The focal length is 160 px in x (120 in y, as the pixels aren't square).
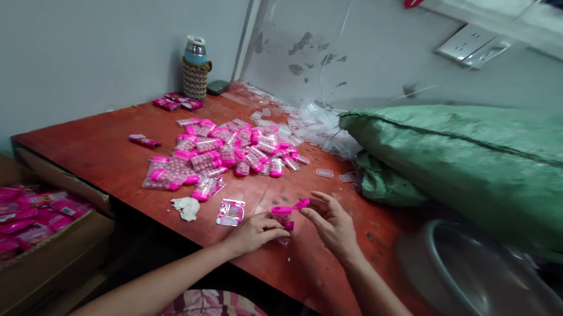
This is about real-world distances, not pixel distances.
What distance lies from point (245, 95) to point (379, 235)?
89.2 centimetres

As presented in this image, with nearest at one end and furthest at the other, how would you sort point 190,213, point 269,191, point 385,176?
point 190,213 → point 269,191 → point 385,176

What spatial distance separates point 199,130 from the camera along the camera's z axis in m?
0.454

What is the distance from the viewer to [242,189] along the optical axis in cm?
39.5

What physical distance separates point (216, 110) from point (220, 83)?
0.244 meters

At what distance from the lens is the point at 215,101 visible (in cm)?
65.1

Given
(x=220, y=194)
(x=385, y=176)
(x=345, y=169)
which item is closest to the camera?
(x=220, y=194)

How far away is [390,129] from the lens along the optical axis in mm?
554

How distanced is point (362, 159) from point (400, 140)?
0.140 metres

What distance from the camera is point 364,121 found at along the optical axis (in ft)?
1.941

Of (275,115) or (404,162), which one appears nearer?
(404,162)

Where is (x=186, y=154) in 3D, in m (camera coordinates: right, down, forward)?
(-0.232, -0.012, 0.357)

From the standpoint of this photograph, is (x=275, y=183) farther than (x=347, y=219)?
Yes

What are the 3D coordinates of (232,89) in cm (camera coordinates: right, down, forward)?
(-25.1, -46.5, 80.3)

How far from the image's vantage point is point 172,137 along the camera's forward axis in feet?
1.380

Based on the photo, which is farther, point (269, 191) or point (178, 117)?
point (178, 117)

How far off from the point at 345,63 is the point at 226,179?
0.790m

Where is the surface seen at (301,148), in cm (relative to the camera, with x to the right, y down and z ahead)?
(7.4, -5.1, 65.3)

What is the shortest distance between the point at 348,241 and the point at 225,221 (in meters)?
0.225

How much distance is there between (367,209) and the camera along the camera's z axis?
0.539 metres

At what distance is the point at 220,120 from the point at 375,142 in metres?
0.528

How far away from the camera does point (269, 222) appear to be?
0.289m

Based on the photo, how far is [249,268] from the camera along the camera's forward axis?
0.900ft
